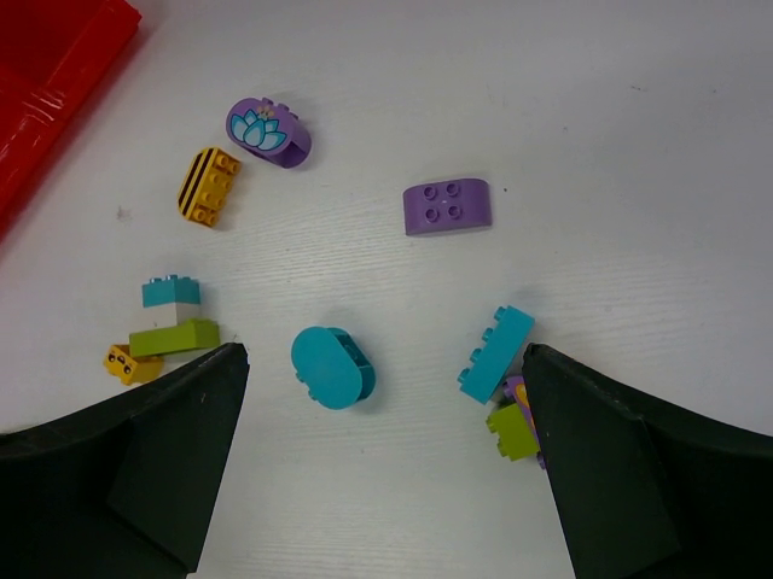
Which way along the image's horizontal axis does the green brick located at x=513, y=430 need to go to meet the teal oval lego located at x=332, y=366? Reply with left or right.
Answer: left
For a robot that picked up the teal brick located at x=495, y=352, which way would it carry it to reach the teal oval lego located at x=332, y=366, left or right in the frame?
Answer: left
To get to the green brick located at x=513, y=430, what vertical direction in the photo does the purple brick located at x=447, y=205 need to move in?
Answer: down
